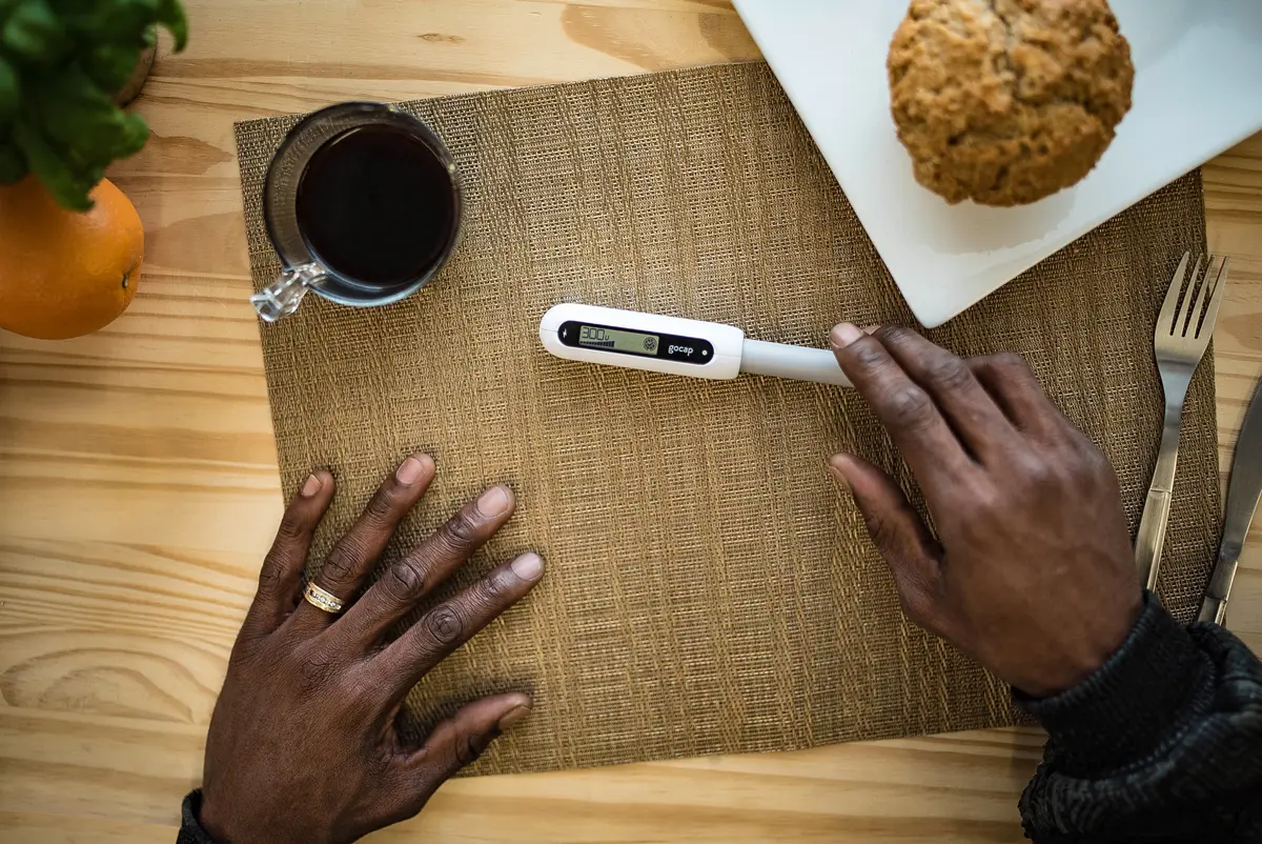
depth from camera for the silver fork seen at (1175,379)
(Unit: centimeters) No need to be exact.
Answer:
57 centimeters.
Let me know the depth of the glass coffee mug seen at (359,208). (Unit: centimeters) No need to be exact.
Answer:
I'd say 55 centimeters.
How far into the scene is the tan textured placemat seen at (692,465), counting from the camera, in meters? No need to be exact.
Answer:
It's roughly 0.59 meters from the lens.
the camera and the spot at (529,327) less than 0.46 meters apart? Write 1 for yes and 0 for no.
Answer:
0
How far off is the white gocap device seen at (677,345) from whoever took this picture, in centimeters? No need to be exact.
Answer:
Looks like 56 centimeters.
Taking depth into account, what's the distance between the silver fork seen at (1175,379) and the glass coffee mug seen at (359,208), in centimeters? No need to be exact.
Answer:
Looks like 38 centimeters.
